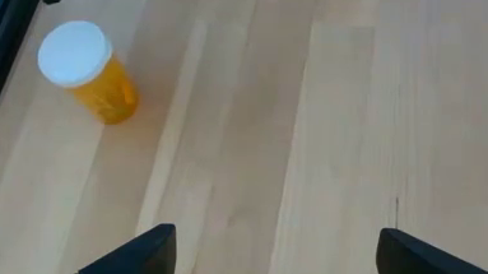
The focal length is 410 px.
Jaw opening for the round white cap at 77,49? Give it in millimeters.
45
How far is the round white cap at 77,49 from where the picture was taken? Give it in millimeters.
259
